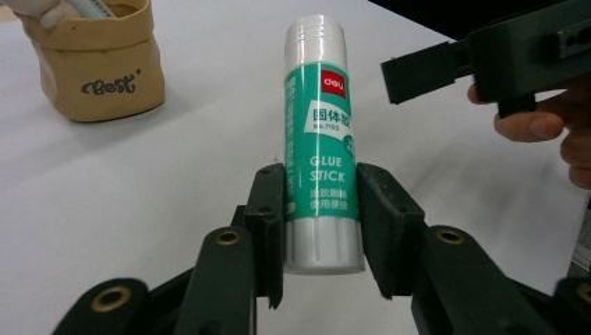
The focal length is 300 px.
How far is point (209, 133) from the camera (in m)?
0.238
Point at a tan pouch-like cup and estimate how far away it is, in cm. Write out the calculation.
Location: (96, 53)
Endpoints: (86, 18), (104, 119)
Size in pixels = sqrt((104 - 86)^2 + (119 - 18)^2) = 103 px
Actual size ≈ 7.1 cm
Distance from the camera = focal length * actual size / size in pixels = 300 * 7.1 / 103 = 20.7 cm
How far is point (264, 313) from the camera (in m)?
0.155
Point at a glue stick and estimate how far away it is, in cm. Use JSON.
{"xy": [322, 231], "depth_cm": 7.4}
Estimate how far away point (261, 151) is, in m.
0.233
